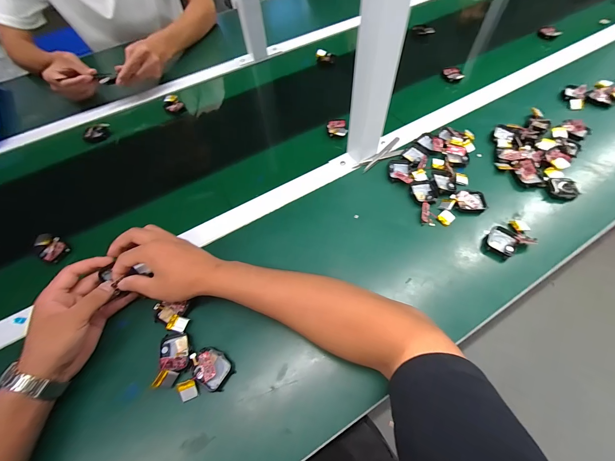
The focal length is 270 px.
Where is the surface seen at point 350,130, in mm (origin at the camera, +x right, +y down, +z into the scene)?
(73, -169, 453)

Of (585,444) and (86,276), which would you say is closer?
(86,276)

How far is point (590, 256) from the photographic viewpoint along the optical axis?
1.14 metres

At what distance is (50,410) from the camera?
298mm

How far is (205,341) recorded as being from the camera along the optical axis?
0.35 metres

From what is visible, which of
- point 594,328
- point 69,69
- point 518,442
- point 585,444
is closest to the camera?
point 518,442

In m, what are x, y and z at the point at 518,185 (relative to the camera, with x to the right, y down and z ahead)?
(0.348, -0.074, 0.443)

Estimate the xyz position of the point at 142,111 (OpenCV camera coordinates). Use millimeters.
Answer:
(-421, -304, 687)

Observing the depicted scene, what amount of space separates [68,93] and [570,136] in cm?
101.0

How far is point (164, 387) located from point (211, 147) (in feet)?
3.58

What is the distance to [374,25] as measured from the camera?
30.5cm

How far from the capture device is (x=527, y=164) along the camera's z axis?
443mm

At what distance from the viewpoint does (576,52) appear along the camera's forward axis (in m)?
0.61

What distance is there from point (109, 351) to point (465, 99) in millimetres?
748

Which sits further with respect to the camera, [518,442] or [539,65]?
[539,65]

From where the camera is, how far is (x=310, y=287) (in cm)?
30.4

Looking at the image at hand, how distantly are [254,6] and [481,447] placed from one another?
783mm

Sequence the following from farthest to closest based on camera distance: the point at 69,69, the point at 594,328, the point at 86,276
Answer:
the point at 594,328 → the point at 69,69 → the point at 86,276

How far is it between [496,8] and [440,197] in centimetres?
103.0

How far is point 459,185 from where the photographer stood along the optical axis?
1.464ft

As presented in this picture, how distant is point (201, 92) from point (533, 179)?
1.02 meters

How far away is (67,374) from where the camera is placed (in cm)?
30.5

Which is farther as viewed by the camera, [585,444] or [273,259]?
[585,444]
